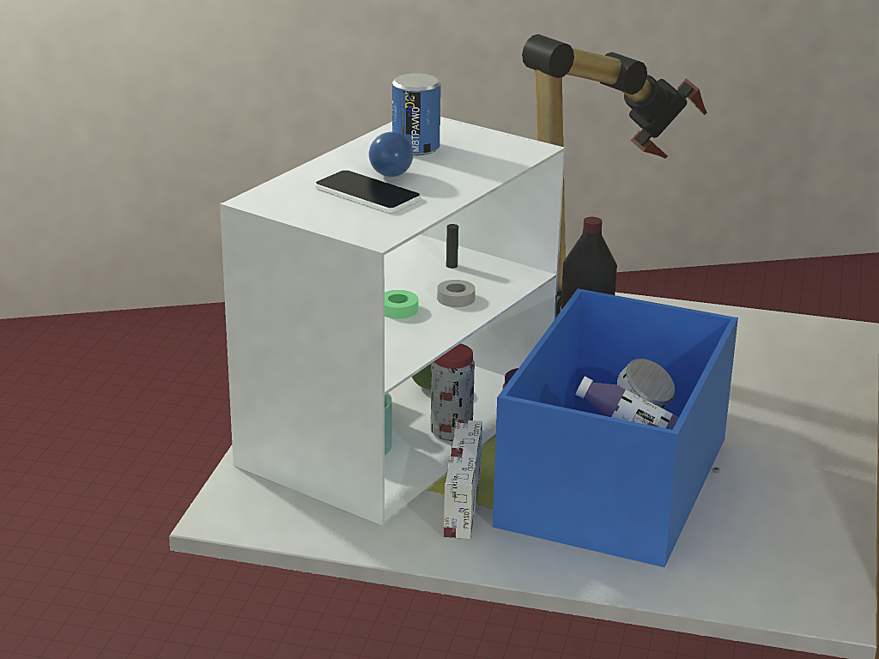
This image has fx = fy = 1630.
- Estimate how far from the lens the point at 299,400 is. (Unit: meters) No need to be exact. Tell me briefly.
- Approximately 2.4 m.
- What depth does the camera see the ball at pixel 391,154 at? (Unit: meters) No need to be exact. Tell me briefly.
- Around 2.4 m.
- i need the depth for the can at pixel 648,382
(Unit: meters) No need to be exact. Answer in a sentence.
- I'd say 2.4 m.
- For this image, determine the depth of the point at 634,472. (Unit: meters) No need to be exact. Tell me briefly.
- Looks like 2.3 m.
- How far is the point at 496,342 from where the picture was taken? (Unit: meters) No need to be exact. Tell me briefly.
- About 2.8 m from the camera.
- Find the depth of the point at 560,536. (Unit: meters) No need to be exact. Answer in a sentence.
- It's about 2.4 m away.
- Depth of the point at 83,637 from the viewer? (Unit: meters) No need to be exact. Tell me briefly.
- Roughly 3.5 m from the viewpoint.
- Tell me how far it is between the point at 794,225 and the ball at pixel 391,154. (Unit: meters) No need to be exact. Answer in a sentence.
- It comes to 3.0 m.
